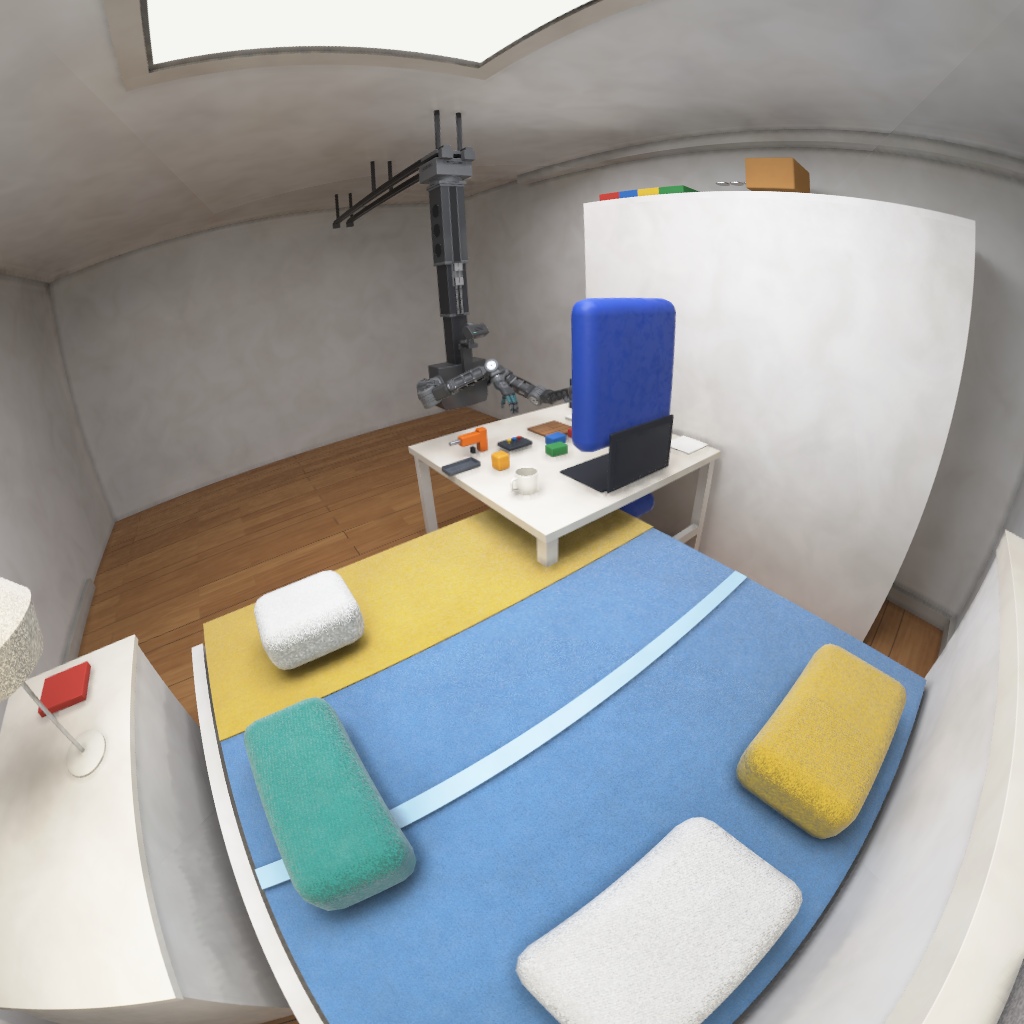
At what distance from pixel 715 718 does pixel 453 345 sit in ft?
7.40

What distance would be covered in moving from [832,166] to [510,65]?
1842mm

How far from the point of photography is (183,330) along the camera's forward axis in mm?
3343

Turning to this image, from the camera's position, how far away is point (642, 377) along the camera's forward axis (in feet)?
5.64

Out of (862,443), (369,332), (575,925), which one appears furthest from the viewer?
(369,332)

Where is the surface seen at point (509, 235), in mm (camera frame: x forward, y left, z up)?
(3898, 26, 2821)

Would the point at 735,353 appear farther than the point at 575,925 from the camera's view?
Yes

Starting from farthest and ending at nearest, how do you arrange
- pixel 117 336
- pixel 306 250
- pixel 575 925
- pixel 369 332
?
pixel 369 332, pixel 306 250, pixel 117 336, pixel 575 925

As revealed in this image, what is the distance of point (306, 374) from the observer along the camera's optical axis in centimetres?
438.3

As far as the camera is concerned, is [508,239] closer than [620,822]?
No

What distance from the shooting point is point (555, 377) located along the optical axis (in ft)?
13.67

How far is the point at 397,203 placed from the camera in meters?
4.09

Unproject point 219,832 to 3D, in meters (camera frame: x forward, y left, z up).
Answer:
(1.030, 1.042, -1.142)

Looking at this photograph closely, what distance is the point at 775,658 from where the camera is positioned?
1.22 m

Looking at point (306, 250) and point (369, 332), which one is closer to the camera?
point (306, 250)

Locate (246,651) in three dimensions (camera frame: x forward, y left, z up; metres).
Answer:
(1.343, 0.960, -0.505)

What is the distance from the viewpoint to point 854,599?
1.82 meters

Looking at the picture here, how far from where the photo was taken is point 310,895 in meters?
0.57

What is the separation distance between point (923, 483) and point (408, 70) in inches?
114.81

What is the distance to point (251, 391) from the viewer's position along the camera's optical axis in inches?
160.17

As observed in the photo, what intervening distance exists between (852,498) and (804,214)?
138.2 centimetres

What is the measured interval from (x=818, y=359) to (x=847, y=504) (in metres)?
0.72

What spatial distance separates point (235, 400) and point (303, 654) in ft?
13.00
